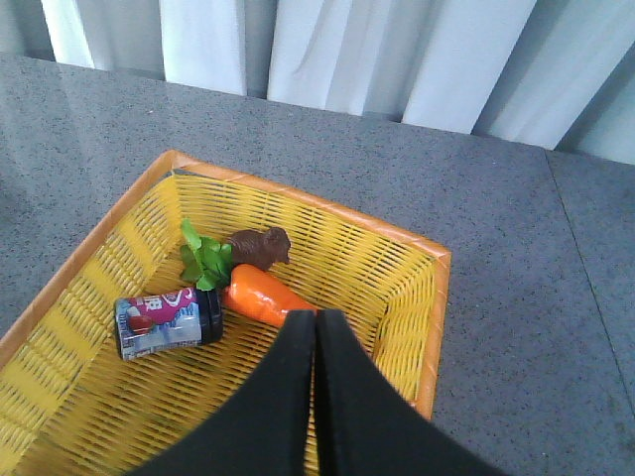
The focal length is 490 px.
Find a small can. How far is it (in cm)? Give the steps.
Pixel: (184, 317)
Opposite edges: (115, 330), (221, 313)
Apparent span = sqrt((221 - 115)^2 + (330 - 313)^2) = 107 px
Physical span ≈ 7.8 cm
Distance from the camera = focal length * physical span / apparent span = 490 * 7.8 / 107 = 35.7 cm
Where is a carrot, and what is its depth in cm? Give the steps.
Pixel: (254, 293)
Opposite edges: (259, 320), (278, 281)
Apparent span = sqrt((278 - 259)^2 + (320 - 281)^2) = 43 px
Physical span ≈ 3.6 cm
Distance from the camera = focal length * physical span / apparent span = 490 * 3.6 / 43 = 41.0 cm
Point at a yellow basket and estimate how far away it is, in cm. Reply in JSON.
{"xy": [84, 412], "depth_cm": 36.7}
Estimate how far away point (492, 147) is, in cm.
66.2
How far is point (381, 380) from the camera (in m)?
0.08
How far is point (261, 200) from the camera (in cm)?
46.1
